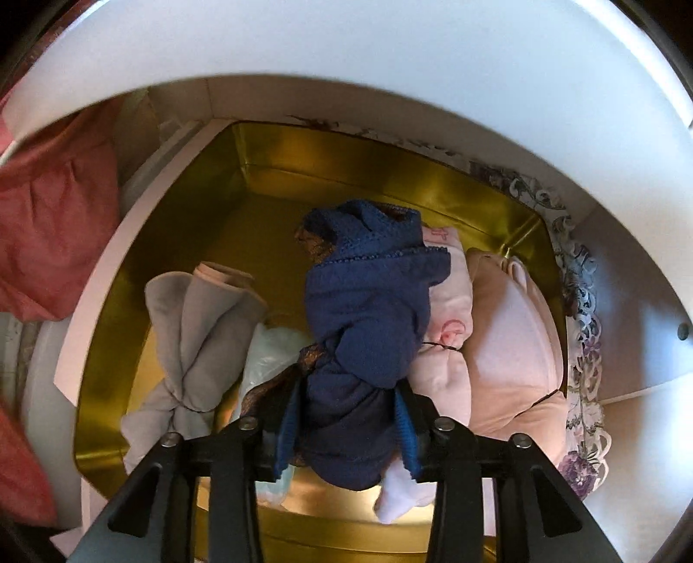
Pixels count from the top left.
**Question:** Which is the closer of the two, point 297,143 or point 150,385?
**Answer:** point 150,385

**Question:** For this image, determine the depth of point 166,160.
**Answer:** 26.1 cm

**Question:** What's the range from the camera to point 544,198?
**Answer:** 23.1 cm

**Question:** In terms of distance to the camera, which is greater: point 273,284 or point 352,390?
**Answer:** point 273,284

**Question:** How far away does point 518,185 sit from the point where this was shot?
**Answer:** 23.5 cm

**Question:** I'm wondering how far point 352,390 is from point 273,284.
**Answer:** 15.2 cm

